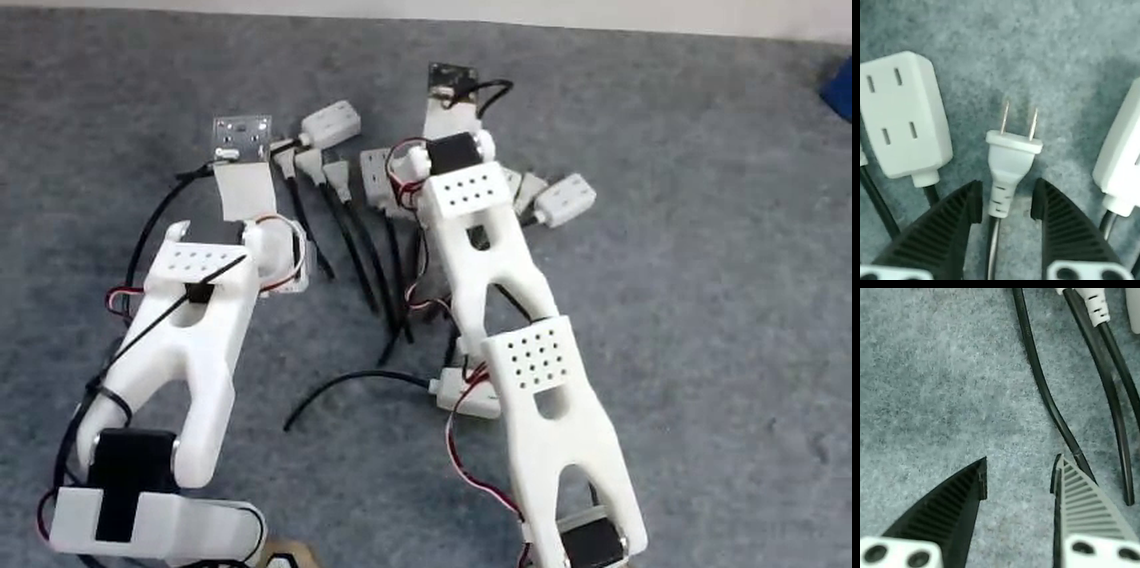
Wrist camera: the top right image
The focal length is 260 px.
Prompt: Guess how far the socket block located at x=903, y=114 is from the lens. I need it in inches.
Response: Approximately 4.1 in.

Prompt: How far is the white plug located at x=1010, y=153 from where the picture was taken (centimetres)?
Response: Approximately 11.0 cm.

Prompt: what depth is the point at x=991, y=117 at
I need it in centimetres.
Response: Approximately 12.1 cm.

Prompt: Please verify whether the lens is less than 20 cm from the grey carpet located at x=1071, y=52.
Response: Yes.

